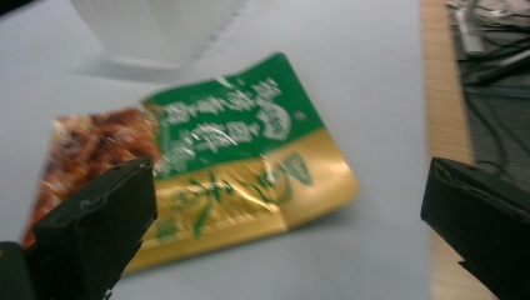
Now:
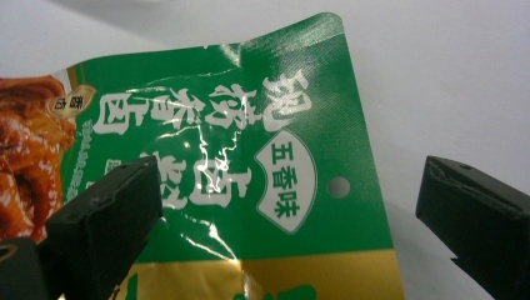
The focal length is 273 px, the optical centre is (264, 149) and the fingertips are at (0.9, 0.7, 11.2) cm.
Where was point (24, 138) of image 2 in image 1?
[129, 133]
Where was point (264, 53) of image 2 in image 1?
[248, 74]
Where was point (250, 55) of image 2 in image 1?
[241, 77]
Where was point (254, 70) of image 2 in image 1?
[245, 82]
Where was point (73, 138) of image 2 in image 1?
[158, 127]
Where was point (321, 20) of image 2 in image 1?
[274, 54]
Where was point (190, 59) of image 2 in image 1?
[210, 84]
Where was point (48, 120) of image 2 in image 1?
[141, 123]
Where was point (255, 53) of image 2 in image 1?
[243, 75]
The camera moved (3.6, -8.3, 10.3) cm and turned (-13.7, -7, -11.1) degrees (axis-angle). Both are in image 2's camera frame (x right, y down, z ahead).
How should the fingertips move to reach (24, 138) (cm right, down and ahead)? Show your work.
Match in image 1: (129, 133)
Lens distortion: small
With the camera's turn undone = (129, 133) rotated by (13.7, 7, 11.1) degrees = (174, 45)
Shift in x = 174 - 24 = 150 px
Pixels from centre = 174 - 264 = -90 px
Depth = (focal length · move right - pixels from centre · move ahead) / shift = (273 · 3.6 - (-90) · 10.3) / 150 = (982.8 - (-927)) / 150 = 1909.8 / 150 = 12.7 cm
Right of the camera = (x - centre x) · depth / focal length = (24 - 264) · 12.7 / 273 = -11.2 cm
Down from the camera = (y - centre y) · depth / focal length = (138 - 149) · 12.7 / 273 = -0.5 cm
Offset = (right, down, depth) - fingertips = (-11.2, -0.5, 12.7) - (0.9, 0.7, 11.2) = (-12.1, -1.2, 1.5) cm
Between the fingers? no
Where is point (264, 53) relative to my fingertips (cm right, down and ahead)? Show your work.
Match in image 1: (248, 74)
Lens distortion: small
With the camera's turn undone = (248, 74) rotated by (13.7, 7, 11.1) degrees = (305, -1)
Shift in y = -1 - 53 = -54 px
Pixels from centre = -1 - 149 = -150 px
Depth = (focal length · move down - pixels from centre · move ahead) / shift = (273 · (-8.3) - (-150) · 10.3) / (-54) = (-2265.9 - (-1545)) / (-54) = -720.9 / (-54) = 13.3 cm
Right of the camera = (x - centre x) · depth / focal length = (264 - 264) · 13.3 / 273 = 0.0 cm
Down from the camera = (y - centre y) · depth / focal length = (53 - 149) · 13.3 / 273 = -4.7 cm
Offset = (right, down, depth) - fingertips = (0.0, -4.7, 13.3) - (0.9, 0.7, 11.2) = (-0.9, -5.4, 2.1) cm
Between the fingers? no
